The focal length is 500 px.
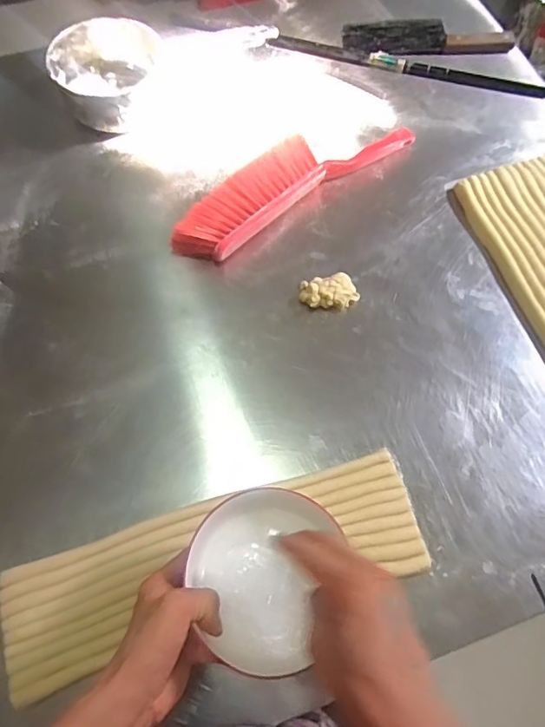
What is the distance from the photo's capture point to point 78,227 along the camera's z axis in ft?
2.360

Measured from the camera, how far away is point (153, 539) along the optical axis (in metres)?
0.533

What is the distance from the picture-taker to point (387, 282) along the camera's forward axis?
2.217 ft

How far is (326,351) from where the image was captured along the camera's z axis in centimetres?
63.4

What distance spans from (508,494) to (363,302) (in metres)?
0.290

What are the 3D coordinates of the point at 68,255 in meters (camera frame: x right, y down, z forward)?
(-0.286, -0.152, 0.696)

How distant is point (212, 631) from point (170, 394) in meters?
0.293

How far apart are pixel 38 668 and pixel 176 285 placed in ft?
1.490

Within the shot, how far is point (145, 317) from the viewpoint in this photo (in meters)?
0.649

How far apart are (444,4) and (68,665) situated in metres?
1.169

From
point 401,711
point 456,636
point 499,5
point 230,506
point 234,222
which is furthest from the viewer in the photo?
point 499,5

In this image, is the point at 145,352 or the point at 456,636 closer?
the point at 456,636

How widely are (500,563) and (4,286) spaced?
705mm

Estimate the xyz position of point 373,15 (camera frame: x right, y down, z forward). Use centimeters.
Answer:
(18.6, -64.3, 91.3)

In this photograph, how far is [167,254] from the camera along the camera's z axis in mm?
691

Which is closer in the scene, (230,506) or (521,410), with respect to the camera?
(230,506)

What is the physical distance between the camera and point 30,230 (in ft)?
2.355

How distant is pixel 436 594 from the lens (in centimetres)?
51.8

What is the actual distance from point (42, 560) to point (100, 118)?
2.062 ft

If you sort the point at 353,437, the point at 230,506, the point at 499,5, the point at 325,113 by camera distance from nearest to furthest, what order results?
the point at 230,506 < the point at 353,437 < the point at 325,113 < the point at 499,5

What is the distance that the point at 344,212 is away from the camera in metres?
0.727

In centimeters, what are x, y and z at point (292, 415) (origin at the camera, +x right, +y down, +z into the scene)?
(2.4, 6.3, 60.3)

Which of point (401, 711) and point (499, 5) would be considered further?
point (499, 5)
